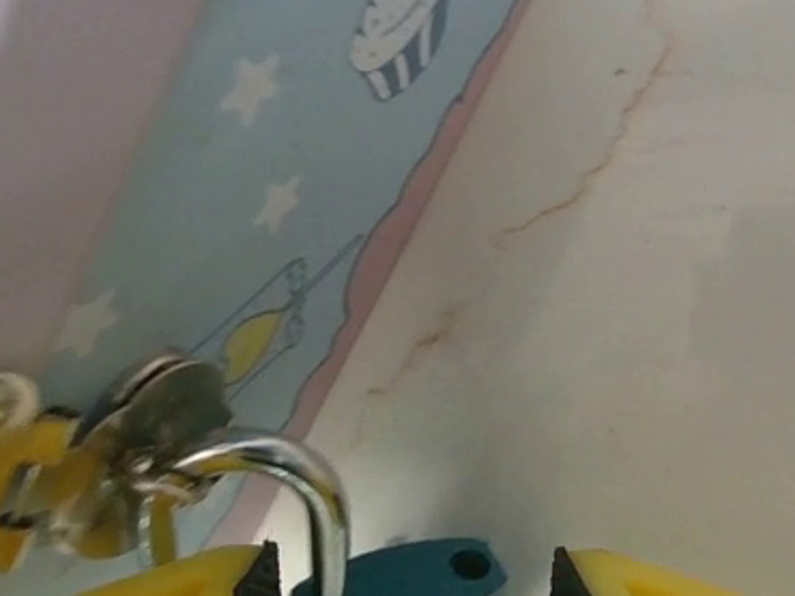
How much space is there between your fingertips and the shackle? 1.9 centimetres
